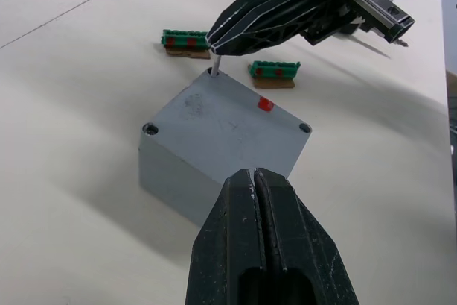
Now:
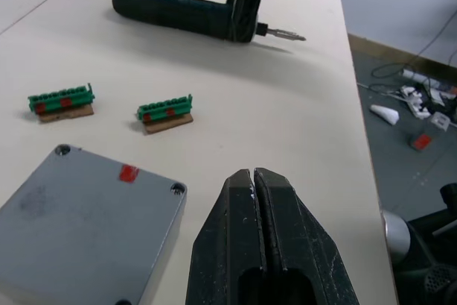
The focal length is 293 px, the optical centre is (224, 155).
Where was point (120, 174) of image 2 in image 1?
[258, 103]
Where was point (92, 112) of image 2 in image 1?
[209, 57]
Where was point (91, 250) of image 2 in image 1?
[238, 152]
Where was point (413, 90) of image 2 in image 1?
out of view
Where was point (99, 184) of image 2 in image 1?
[243, 106]
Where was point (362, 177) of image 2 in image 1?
[440, 179]
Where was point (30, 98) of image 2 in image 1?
[165, 31]
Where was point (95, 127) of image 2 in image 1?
hidden
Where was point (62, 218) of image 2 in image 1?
[216, 122]
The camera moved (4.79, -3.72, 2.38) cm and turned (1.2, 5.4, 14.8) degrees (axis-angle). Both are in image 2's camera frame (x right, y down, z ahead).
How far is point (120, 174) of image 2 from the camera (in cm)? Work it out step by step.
In image 1: (258, 103)
Lens distortion: small
With the camera's turn undone = (258, 103) rotated by (-1.2, -5.4, -14.8) degrees = (217, 106)
Disparity in x = 217 - 120 = 97 px
Pixels from centre = 217 - 224 = -7 px
Depth = (focal length · move right - pixels from centre · move ahead) / disparity = (293 · 4.79 - (-7) · 2.38) / 97 = (1403.47 - (-16.66)) / 97 = 1420.13 / 97 = 14.6 cm
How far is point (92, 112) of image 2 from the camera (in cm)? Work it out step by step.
In image 1: (209, 57)
Lens distortion: small
With the camera's turn undone = (209, 57) rotated by (-1.2, -5.4, -14.8) degrees = (158, 73)
Disparity in x = 158 - 92 = 66 px
Pixels from centre = 158 - 224 = -66 px
Depth = (focal length · move right - pixels from centre · move ahead) / disparity = (293 · 4.79 - (-66) · 2.38) / 66 = (1403.47 - (-157.08)) / 66 = 1560.55 / 66 = 23.6 cm
